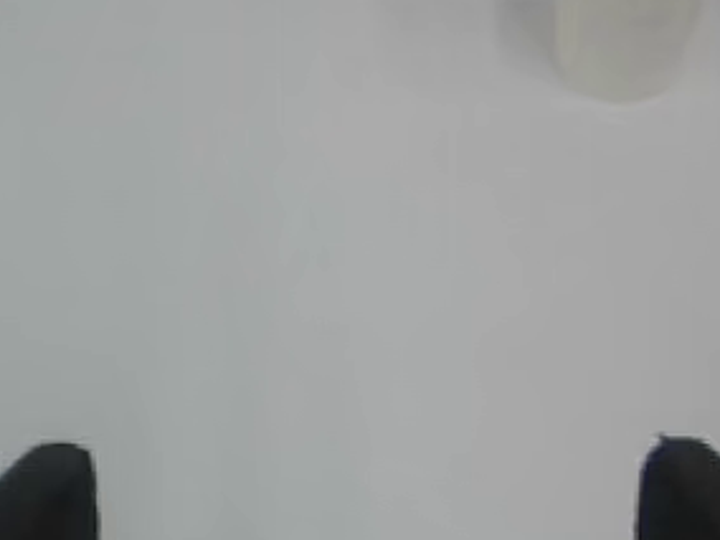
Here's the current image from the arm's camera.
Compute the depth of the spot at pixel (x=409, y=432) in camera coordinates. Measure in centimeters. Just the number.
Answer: 43
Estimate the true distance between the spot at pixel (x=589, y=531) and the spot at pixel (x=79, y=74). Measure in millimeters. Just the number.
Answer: 285
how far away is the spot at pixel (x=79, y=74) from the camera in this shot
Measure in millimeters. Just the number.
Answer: 533
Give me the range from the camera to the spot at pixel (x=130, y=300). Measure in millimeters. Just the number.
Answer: 464
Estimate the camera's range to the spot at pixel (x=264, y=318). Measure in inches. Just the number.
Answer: 18
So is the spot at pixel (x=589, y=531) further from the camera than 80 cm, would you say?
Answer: No
